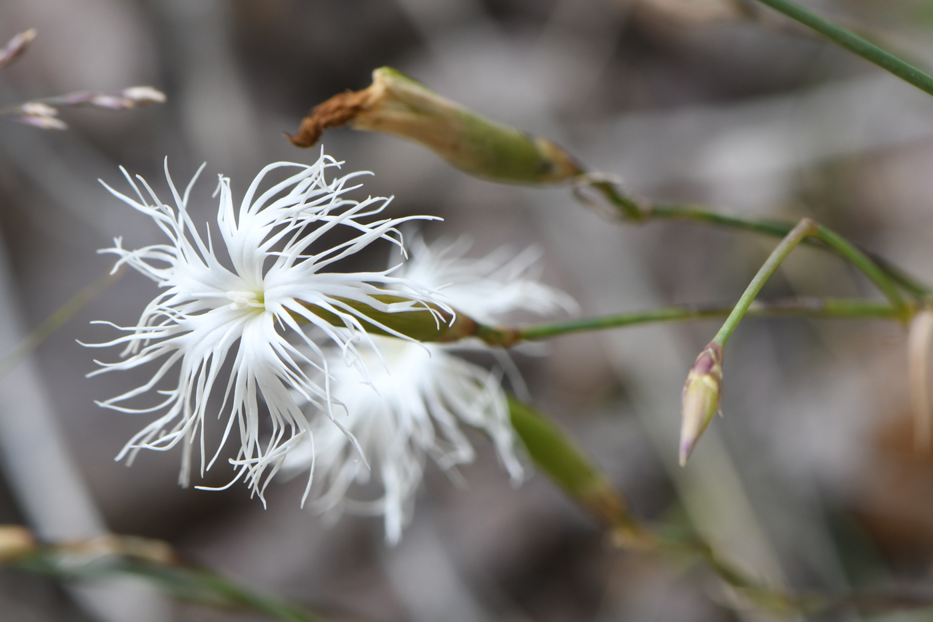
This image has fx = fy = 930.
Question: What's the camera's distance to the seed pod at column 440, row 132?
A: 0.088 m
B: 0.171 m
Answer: A

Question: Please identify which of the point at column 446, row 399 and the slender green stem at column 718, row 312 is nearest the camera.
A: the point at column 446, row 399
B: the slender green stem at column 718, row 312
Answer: B

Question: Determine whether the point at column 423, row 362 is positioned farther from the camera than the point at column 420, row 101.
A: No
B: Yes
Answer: B

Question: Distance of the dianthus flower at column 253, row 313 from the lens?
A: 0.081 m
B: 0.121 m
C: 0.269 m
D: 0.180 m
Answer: A

